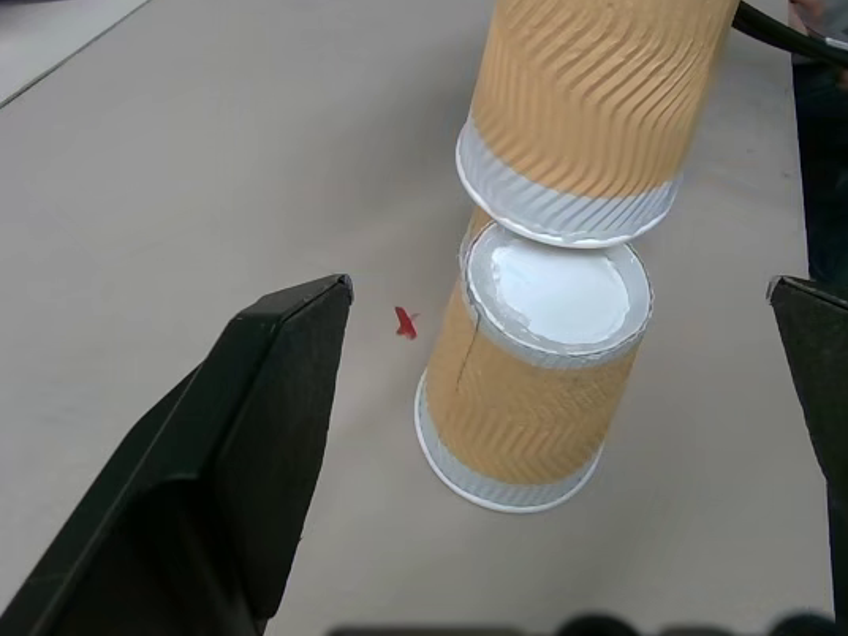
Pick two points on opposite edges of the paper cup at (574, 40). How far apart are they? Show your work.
Physical size ≈ 5.2 cm
Endpoints: (494, 18), (709, 77)
Size in the image = √((709 − 494)² + (77 − 18)²) = 223 px
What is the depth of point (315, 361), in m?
0.087
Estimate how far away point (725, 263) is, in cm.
29.2
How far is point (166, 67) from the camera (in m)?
0.321
